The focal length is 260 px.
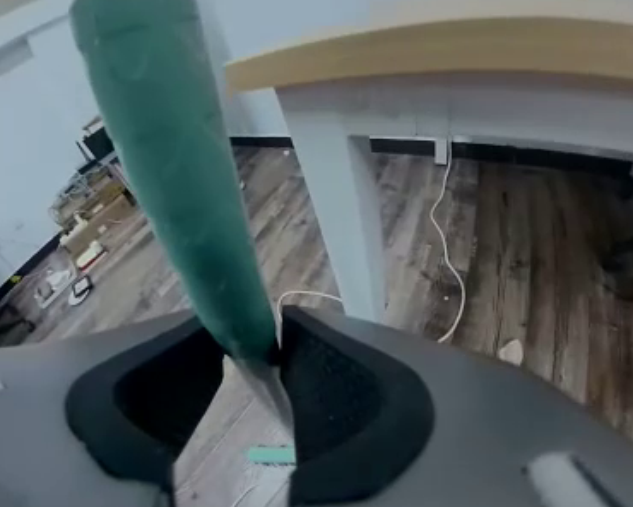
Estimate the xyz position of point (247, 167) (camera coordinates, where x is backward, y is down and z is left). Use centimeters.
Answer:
(-148.4, -52.2, 41.7)

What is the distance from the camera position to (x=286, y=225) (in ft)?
3.654

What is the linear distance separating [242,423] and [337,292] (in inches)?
18.86

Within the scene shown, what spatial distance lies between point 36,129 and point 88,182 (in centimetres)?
58.5

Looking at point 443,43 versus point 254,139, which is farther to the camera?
point 254,139

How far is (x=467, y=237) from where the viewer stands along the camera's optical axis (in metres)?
0.888

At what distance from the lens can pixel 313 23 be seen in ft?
2.828

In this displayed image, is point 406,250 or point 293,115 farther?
point 406,250

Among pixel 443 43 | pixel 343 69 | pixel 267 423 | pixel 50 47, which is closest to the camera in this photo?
pixel 443 43

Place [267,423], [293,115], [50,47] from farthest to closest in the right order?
[50,47] > [267,423] > [293,115]

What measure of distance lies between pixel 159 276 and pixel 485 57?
125.5 centimetres

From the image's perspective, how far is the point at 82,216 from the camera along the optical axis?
4.367 ft

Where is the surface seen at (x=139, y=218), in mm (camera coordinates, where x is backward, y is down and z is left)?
(-1397, -176, 1112)

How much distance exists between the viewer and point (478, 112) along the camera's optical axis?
117 mm

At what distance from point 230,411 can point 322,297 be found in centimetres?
43.8

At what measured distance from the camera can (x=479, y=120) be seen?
12.1 centimetres

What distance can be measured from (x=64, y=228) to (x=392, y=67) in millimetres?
2113

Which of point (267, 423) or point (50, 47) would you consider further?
point (50, 47)

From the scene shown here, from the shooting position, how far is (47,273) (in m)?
1.207

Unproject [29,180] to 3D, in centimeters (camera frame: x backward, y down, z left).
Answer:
(-110.8, -38.5, 202.0)

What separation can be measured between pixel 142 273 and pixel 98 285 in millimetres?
311

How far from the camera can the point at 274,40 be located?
0.989m

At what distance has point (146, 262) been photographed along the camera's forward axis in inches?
44.33
